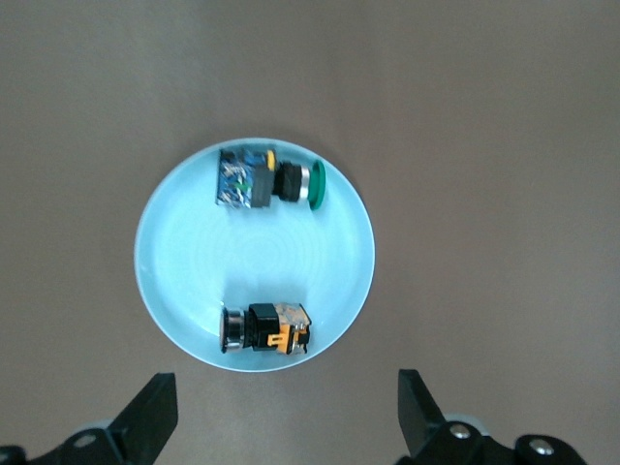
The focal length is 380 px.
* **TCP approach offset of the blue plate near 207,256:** 14.0 cm
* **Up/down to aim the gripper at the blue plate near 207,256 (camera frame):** Up
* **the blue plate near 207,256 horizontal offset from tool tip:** Left 7.4 cm
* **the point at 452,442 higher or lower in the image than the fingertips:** Lower
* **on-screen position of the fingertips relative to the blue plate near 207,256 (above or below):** Below
